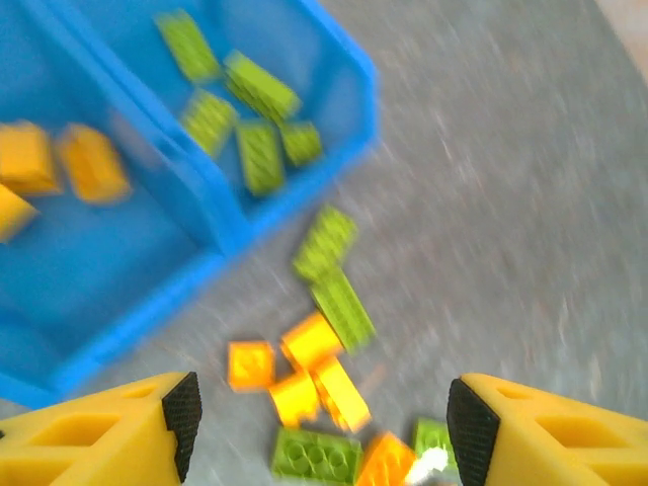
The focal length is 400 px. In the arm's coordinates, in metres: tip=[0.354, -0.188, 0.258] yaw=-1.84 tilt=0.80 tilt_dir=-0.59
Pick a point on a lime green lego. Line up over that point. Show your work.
Lime green lego: at (327, 460)
Going straight down, the gripper lands at: (235, 373)
Gap right in the picture ≈ 0.070 m
Gap up in the picture ≈ -0.063 m
Picture right, in the arm's axes = (cos(yaw), sin(yaw)) = (cos(-1.84), sin(-1.84)) = (-0.266, -0.964)
Picture up, in the arm's axes = (-sin(yaw), cos(yaw)) = (0.964, -0.266)
Move = gap right × picture right + gap up × picture up = 0.070 × (-0.266, -0.964) + (-0.063) × (0.964, -0.266) = (-0.079, -0.051) m
Target = tip + move = (0.354, -0.188) + (-0.079, -0.051) = (0.275, -0.239) m
Length of the move = √((-0.079)² + (-0.051)²) = 0.094 m
Lined up to begin with (within 0.02 m)? 0.094 ≥ 0.02, so no
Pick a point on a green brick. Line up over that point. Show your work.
Green brick: at (338, 303)
Going straight down, the gripper lands at: (235, 373)
Gap right in the picture ≈ 0.079 m
Gap up in the picture ≈ 0.055 m
Picture right, in the arm's axes = (cos(yaw), sin(yaw)) = (cos(-1.84), sin(-1.84)) = (-0.266, -0.964)
Picture up, in the arm's axes = (-sin(yaw), cos(yaw)) = (0.964, -0.266)
Move = gap right × picture right + gap up × picture up = 0.079 × (-0.266, -0.964) + 0.055 × (0.964, -0.266) = (0.032, -0.091) m
Target = tip + move = (0.354, -0.188) + (0.032, -0.091) = (0.386, -0.279) m
Length of the move = √(0.032² + (-0.091)²) = 0.096 m
Lined up to begin with (within 0.02 m)? 0.096 ≥ 0.02, so no
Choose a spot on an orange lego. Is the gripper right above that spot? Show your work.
Orange lego: at (250, 356)
Going straight down, the gripper lands at: (235, 373)
Gap right in the picture ≈ 0.010 m
Gap up in the picture ≈ 0.012 m
Picture right, in the arm's axes = (cos(yaw), sin(yaw)) = (cos(-1.84), sin(-1.84)) = (-0.266, -0.964)
Picture up, in the arm's axes = (-sin(yaw), cos(yaw)) = (0.964, -0.266)
Move = gap right × picture right + gap up × picture up = 0.010 × (-0.266, -0.964) + 0.012 × (0.964, -0.266) = (0.009, -0.013) m
Target = tip + move = (0.354, -0.188) + (0.009, -0.013) = (0.363, -0.201) m
Length of the move = √(0.009² + (-0.013)²) = 0.016 m
Lined up (within 0.02 m)? 0.016 < 0.02, so yes
